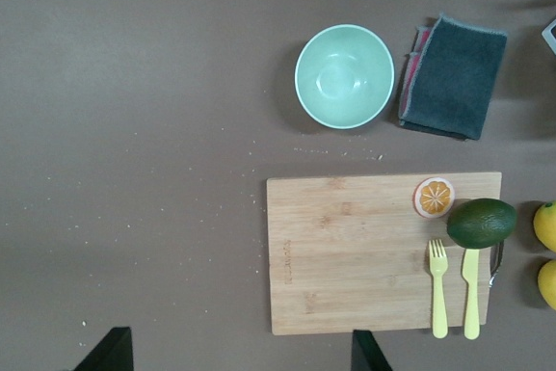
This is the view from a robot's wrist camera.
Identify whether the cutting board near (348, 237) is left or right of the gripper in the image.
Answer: The answer is right.
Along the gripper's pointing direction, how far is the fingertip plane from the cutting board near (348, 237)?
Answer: Still 14.3 inches.
